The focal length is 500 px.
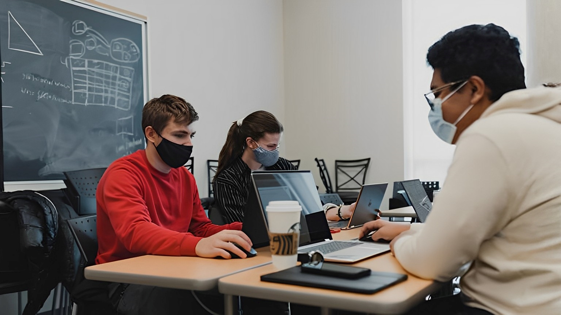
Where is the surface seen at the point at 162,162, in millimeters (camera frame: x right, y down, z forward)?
(-445, 19, 1872)

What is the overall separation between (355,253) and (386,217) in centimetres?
177

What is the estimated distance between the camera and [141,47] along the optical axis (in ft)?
15.5

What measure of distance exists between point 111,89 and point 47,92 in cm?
66

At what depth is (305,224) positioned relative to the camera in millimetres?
1643

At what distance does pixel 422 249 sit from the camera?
1.06 m

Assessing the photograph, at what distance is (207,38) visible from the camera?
571 centimetres

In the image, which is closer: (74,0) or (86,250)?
(86,250)

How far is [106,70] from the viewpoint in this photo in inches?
169

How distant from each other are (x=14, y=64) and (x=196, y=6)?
2487 millimetres

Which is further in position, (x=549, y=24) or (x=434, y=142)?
(x=434, y=142)

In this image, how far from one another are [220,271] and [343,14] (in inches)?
250

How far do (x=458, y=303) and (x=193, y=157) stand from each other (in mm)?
4200

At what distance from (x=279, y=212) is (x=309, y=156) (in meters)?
6.09

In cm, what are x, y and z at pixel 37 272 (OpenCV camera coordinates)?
(-117, 56, 238)

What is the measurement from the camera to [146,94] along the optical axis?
187 inches

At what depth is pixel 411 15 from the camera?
22.0 feet

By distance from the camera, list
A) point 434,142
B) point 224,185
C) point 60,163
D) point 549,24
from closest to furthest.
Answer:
point 224,185, point 549,24, point 60,163, point 434,142

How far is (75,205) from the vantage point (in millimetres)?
2941

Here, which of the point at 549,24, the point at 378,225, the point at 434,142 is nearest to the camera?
the point at 378,225

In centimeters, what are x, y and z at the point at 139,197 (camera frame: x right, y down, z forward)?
(-47, 13, 164)

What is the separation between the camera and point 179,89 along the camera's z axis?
207 inches

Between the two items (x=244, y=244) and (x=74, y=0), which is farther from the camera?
(x=74, y=0)
